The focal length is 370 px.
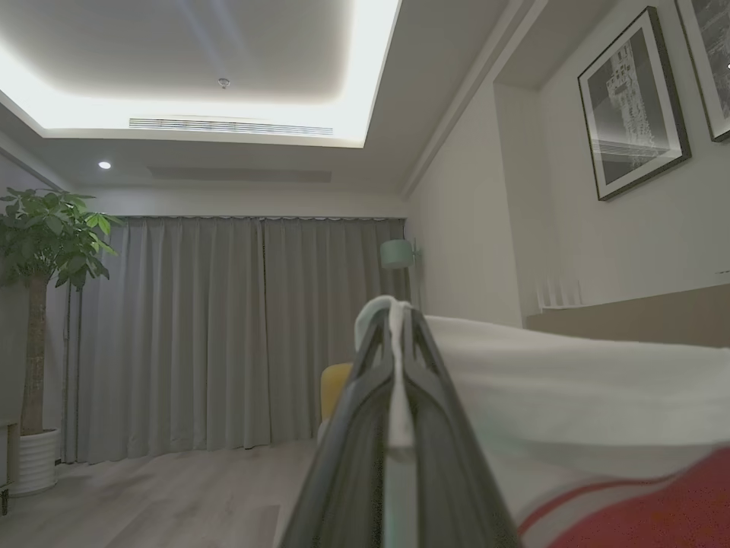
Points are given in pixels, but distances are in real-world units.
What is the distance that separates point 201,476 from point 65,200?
2060 mm

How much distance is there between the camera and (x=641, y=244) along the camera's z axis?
1.360 meters

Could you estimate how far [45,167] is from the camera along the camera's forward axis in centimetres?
295.9

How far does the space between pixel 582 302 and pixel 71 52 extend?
2.906m

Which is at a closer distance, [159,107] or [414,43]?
[414,43]

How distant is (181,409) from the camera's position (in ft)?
10.266

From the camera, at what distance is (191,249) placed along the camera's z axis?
11.221 feet

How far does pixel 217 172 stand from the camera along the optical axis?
3278 mm

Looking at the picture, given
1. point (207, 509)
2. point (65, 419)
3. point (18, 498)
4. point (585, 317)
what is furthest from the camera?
point (65, 419)

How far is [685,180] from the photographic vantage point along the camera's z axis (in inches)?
46.48

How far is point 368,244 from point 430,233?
844 mm

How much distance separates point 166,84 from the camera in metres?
2.317

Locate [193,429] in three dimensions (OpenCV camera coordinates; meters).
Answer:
(-1.416, 1.291, 3.108)

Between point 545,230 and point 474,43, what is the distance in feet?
3.567

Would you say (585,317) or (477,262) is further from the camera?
(477,262)

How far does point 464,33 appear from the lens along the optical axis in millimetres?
1930

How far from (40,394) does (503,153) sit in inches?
125.15

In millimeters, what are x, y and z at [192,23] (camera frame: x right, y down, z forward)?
(-845, -1231, 1905)

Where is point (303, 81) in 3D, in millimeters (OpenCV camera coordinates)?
(-372, -1168, 2332)

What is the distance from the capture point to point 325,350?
11.184 feet

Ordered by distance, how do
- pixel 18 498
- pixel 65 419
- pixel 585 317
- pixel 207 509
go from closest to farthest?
pixel 585 317, pixel 207 509, pixel 18 498, pixel 65 419

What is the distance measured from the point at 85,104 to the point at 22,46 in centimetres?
50.3

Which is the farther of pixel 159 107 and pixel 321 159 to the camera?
pixel 321 159
